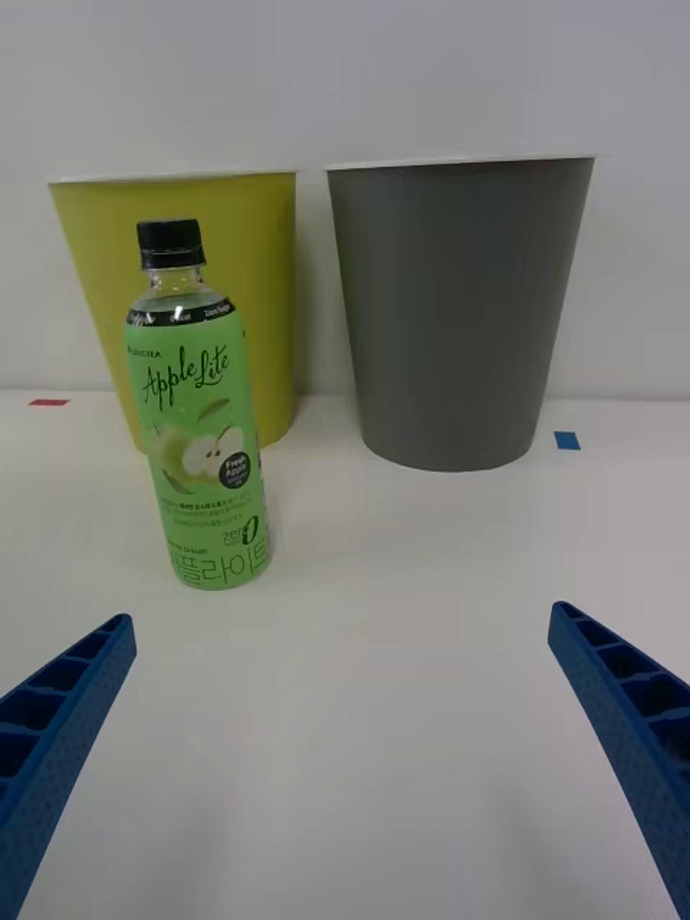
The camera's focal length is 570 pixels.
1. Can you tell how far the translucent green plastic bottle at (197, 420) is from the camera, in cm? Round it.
29 centimeters
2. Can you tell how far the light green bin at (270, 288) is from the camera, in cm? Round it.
46 centimeters
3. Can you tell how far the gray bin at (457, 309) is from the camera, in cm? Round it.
40 centimeters
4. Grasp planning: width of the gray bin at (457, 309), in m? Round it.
0.17 meters
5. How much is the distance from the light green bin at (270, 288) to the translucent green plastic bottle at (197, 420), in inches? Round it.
8 inches
